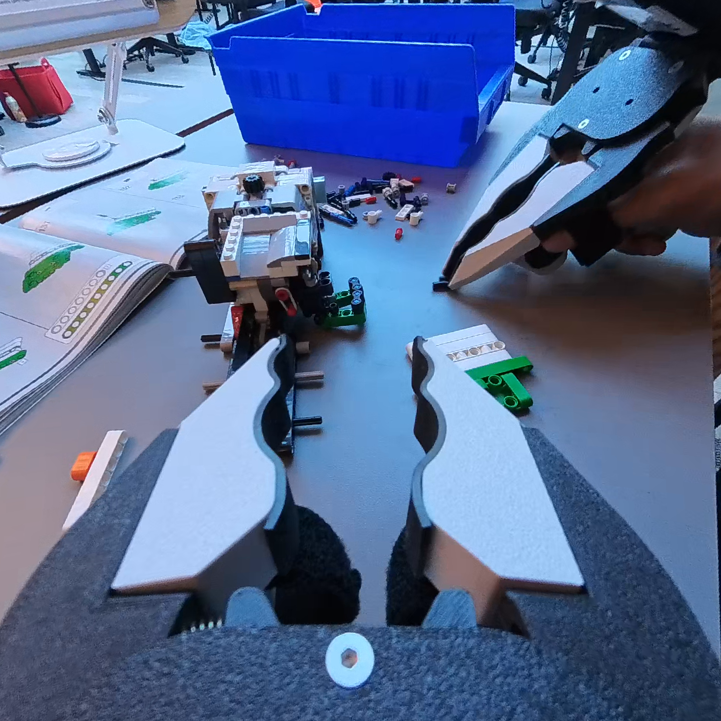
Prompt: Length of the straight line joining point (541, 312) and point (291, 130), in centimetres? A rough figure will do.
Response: 37 centimetres

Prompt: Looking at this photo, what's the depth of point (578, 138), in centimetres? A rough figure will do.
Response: 25 centimetres

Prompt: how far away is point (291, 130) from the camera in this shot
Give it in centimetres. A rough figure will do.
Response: 47 centimetres

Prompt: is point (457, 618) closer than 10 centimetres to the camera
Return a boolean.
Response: true

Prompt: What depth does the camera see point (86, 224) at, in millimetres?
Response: 345 millimetres

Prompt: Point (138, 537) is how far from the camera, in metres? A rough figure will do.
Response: 0.07 metres

